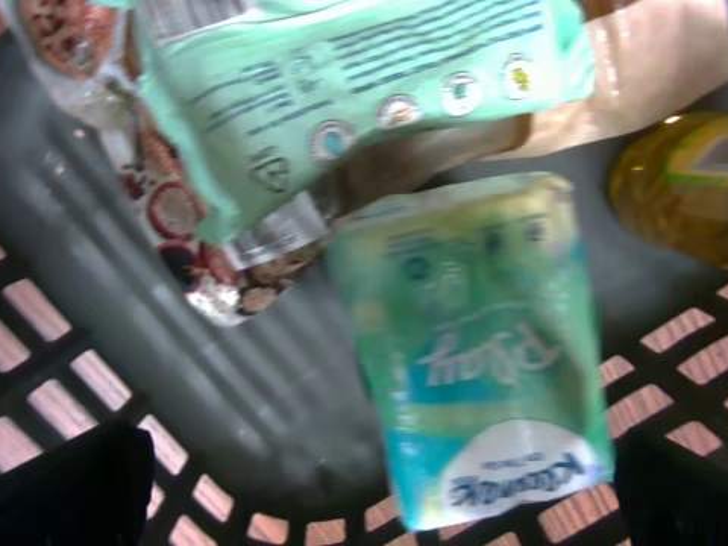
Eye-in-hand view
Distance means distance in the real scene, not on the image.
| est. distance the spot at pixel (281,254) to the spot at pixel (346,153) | 6.0 cm |
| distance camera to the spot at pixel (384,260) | 9.7 cm |
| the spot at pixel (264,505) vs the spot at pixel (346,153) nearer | The spot at pixel (346,153) |
